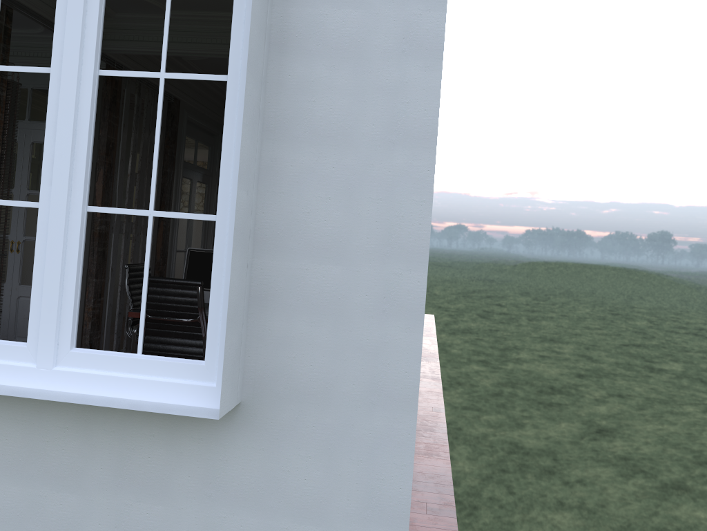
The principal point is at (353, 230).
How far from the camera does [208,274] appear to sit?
15.6ft

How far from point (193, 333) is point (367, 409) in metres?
2.16

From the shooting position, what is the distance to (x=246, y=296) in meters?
2.41

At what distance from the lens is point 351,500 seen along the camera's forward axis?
7.80ft

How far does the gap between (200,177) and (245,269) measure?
555 cm

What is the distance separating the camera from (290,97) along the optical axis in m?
2.45

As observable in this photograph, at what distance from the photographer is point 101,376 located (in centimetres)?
237

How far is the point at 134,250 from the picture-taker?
606 centimetres

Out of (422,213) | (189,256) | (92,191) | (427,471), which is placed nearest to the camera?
(422,213)

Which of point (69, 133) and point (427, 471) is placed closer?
point (69, 133)

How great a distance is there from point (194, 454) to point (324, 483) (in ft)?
1.76

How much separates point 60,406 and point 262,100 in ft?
4.95

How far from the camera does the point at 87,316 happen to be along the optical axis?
5283 mm

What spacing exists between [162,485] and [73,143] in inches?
55.6

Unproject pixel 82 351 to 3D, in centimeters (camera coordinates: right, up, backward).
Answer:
(-106, -47, -240)

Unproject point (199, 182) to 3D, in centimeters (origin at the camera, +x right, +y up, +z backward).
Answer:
(-193, 61, -764)

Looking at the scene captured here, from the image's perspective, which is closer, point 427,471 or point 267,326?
point 267,326

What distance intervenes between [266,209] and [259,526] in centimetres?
125

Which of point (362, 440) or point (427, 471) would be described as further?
point (427, 471)

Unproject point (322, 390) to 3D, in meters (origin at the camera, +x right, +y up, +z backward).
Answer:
(-0.12, -0.63, -2.40)

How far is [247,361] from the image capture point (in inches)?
96.1

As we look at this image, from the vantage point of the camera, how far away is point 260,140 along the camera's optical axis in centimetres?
245

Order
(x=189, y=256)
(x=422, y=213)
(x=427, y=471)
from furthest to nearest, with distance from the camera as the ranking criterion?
1. (x=189, y=256)
2. (x=427, y=471)
3. (x=422, y=213)
